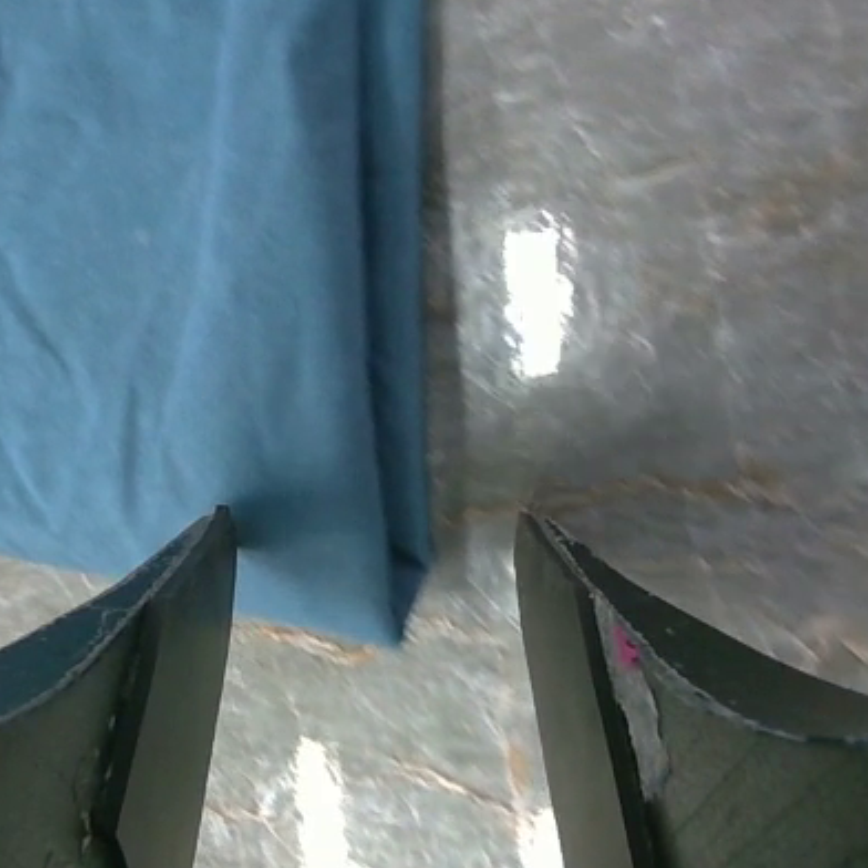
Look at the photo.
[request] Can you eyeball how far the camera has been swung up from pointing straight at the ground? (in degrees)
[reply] 31°
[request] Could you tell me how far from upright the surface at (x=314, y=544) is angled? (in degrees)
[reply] 75°
